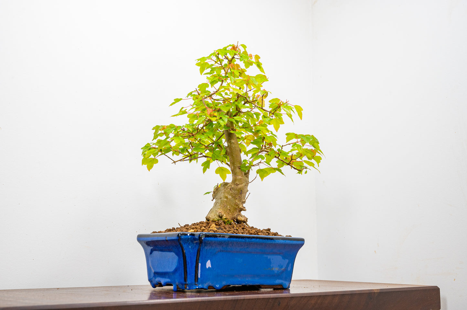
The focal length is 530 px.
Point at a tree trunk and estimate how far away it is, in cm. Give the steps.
Pixel: (232, 189)
Endpoints: (227, 219), (231, 124)
Apparent span = sqrt((231 - 227)^2 + (219 - 124)^2) = 95 px
Physical span: about 15.3 cm
Distance from the camera = focal length * physical span / apparent span = 530 * 15.3 / 95 = 85.4 cm
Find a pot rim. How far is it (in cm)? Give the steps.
Pixel: (216, 234)
Endpoints: (138, 234), (304, 238)
Apparent span = sqrt((304 - 138)^2 + (238 - 234)^2) = 166 px
Physical span: about 23.1 cm
Distance from the camera = focal length * physical span / apparent span = 530 * 23.1 / 166 = 73.8 cm
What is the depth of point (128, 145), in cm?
101.6
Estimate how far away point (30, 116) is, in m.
0.92
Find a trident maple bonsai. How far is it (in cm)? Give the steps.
Pixel: (232, 131)
Endpoints: (208, 55), (246, 220)
Apparent span = sqrt((246 - 208)^2 + (220 - 55)^2) = 169 px
Physical span: about 27.4 cm
Distance from the camera = focal length * physical span / apparent span = 530 * 27.4 / 169 = 85.9 cm
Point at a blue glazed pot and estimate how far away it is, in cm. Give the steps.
Pixel: (218, 259)
Endpoints: (146, 259), (293, 260)
Apparent span = sqrt((293 - 146)^2 + (260 - 259)^2) = 147 px
Physical span: about 20.9 cm
Distance from the camera = focal length * physical span / apparent span = 530 * 20.9 / 147 = 75.4 cm
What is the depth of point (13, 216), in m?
0.88
